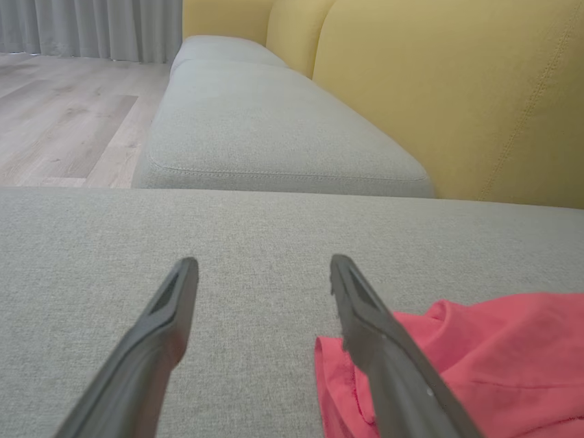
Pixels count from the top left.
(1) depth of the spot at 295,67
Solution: 171.9 cm
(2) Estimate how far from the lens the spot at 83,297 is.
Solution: 21.9 cm
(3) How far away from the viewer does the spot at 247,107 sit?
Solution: 75.5 cm
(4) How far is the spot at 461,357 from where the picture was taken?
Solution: 19.4 cm
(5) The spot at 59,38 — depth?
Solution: 297.5 cm
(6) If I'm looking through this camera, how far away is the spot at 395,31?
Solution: 92.3 cm
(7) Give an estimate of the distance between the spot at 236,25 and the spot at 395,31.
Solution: 196.2 cm
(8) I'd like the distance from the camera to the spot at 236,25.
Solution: 250.7 cm
